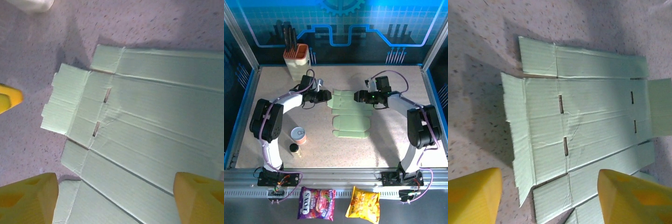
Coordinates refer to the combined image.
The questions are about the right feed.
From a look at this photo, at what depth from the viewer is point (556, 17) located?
0.200 metres

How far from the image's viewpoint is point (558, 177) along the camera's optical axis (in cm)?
18.7

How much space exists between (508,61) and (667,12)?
0.420 metres

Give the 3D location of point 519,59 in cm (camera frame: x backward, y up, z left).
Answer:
(-16.7, 4.9, 3.8)

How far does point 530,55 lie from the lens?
0.174 metres

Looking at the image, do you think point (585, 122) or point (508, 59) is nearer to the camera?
point (508, 59)

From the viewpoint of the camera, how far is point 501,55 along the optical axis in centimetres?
15.6

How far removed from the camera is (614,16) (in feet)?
0.904

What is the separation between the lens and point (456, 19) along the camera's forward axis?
0.438ft

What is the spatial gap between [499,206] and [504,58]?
12.6cm

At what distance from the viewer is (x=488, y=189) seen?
74 mm

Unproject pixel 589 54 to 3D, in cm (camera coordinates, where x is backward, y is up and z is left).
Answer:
(-23.0, 7.2, -3.7)

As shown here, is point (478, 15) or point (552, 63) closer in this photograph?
point (478, 15)

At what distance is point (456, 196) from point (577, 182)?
15.6 centimetres

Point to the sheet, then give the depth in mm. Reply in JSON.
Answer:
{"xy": [593, 112], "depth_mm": 229}

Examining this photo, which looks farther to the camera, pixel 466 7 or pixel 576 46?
pixel 576 46

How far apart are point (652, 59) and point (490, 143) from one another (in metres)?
0.329

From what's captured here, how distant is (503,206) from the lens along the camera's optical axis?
0.148 meters
